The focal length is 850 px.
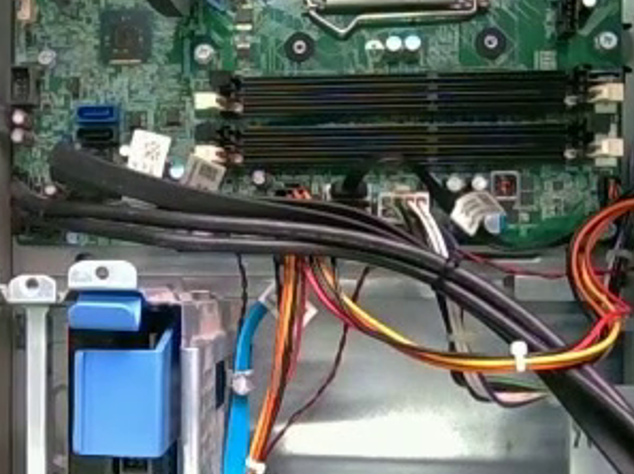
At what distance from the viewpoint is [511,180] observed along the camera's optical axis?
33.7cm

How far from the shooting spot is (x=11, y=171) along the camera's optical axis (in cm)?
34.6

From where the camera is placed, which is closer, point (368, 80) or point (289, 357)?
point (289, 357)

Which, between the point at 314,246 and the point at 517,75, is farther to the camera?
the point at 517,75

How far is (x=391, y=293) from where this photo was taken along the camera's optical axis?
357 mm

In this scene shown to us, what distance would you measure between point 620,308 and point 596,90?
0.090 m

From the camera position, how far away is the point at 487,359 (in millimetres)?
255

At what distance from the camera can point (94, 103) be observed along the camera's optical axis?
1.135 feet

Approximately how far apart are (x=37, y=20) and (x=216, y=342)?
0.172m

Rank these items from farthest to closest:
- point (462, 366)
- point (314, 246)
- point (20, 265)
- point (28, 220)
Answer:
point (20, 265), point (28, 220), point (314, 246), point (462, 366)

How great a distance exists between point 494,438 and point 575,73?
147 mm

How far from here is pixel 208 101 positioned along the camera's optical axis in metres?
0.327

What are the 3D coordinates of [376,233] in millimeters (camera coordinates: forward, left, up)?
(282, -19, 1)

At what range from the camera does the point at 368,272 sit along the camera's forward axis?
350mm

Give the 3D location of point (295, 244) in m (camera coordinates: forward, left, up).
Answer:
(0.277, 0.007, -0.003)

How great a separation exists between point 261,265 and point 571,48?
0.147 metres

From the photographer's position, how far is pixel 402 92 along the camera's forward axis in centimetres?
33.9

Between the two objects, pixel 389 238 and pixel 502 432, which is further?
pixel 502 432

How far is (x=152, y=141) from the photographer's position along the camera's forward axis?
275 mm

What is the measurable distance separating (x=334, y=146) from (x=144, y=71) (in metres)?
0.085

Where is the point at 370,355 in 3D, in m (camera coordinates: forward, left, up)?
(0.355, -0.022, -0.050)

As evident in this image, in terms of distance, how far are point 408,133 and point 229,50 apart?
0.263 ft

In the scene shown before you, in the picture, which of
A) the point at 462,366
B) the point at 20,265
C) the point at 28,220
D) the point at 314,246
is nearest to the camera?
the point at 462,366
